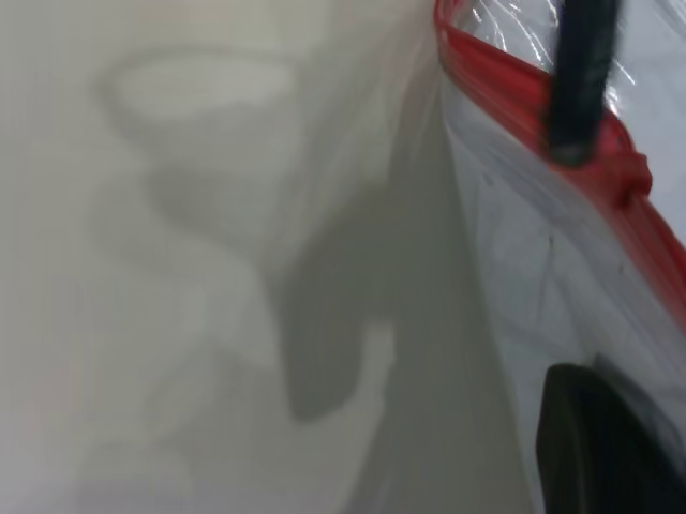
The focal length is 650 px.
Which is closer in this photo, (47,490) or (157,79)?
(47,490)

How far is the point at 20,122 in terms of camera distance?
21.2cm

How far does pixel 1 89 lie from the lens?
0.216 metres

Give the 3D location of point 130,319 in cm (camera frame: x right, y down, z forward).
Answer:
(-6.3, 1.6, 19.0)

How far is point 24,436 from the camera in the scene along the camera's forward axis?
0.554 feet

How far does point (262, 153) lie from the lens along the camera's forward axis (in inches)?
9.04

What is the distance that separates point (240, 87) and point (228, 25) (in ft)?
0.096

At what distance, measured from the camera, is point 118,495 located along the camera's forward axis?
16.7 cm

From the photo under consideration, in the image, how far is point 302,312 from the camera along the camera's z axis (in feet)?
0.665

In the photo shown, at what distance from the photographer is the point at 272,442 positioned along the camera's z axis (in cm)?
18.0

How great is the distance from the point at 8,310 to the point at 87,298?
0.020m

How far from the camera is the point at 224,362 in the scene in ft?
0.623

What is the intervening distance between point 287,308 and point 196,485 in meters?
0.057

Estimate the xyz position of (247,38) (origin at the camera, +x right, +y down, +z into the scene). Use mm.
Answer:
(-39, -86, 250)

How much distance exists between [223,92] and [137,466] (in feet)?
0.434

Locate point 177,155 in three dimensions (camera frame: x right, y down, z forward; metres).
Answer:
(-0.058, -0.037, 0.221)

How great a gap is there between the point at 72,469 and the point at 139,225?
0.245 feet

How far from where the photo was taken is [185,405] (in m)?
0.182

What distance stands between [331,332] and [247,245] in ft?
0.130
